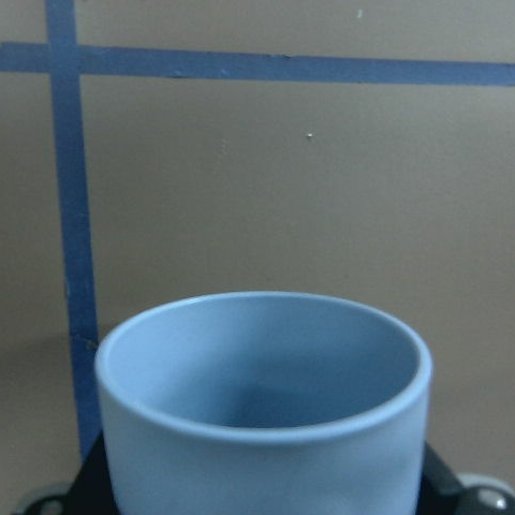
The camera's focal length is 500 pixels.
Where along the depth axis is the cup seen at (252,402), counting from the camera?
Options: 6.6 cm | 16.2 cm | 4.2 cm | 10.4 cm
16.2 cm
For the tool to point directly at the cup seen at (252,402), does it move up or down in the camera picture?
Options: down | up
up
